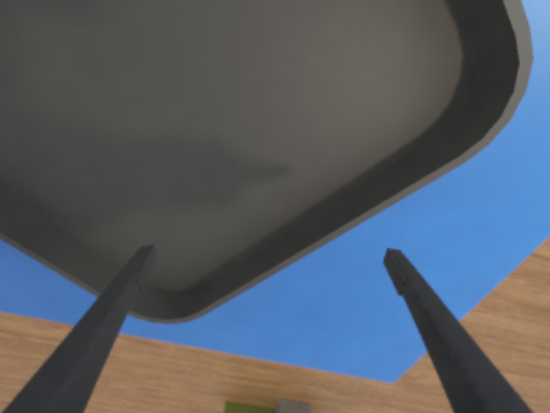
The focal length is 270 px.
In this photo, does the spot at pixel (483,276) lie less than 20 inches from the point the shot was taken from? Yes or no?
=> Yes
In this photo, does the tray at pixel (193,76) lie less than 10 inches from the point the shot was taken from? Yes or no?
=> Yes
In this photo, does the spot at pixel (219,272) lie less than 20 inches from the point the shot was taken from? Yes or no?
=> Yes
